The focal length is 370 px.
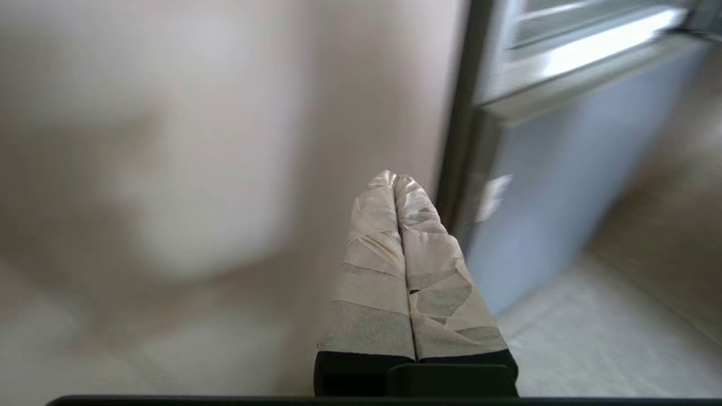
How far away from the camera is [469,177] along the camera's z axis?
55.8cm

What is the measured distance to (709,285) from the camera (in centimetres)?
112.8

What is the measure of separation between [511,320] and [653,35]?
78.0cm

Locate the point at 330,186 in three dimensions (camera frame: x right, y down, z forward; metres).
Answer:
(-0.036, -0.026, 0.447)

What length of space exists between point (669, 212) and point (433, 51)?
1.411m

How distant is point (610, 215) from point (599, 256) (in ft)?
0.692

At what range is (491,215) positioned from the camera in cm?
61.6

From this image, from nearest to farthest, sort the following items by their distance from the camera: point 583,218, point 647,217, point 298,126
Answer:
point 298,126
point 583,218
point 647,217

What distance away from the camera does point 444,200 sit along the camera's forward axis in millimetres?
621

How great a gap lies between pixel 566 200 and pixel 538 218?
8.7cm

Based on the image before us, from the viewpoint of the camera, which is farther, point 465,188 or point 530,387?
point 530,387

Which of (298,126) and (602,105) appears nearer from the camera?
(298,126)

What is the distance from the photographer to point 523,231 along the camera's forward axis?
0.750m

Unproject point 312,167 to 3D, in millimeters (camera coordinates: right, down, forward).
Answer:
(-54, -45, 413)

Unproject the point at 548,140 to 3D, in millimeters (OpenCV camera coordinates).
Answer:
(291, -104, 559)

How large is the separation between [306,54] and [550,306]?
1093 millimetres

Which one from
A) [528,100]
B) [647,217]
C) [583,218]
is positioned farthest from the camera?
[647,217]

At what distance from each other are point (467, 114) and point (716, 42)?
579 millimetres

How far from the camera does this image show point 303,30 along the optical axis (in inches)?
12.27

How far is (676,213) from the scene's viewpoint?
4.334 feet

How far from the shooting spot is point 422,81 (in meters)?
0.434

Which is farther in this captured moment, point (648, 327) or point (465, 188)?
point (648, 327)

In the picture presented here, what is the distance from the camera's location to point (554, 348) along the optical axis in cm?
102.0
